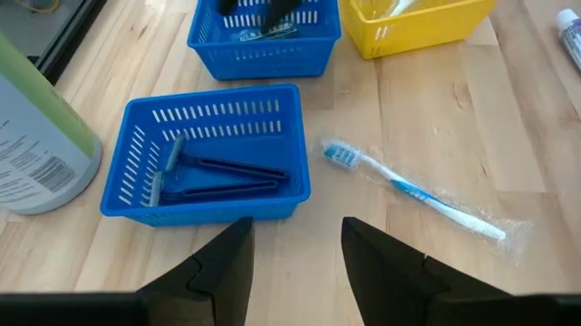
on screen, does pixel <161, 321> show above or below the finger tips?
Below
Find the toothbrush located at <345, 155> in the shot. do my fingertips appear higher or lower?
Lower
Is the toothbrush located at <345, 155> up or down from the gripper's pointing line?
Down
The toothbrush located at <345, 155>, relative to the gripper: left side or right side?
Right
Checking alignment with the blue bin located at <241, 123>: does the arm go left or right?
Left
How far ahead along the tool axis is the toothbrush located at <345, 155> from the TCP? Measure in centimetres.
18.4 centimeters
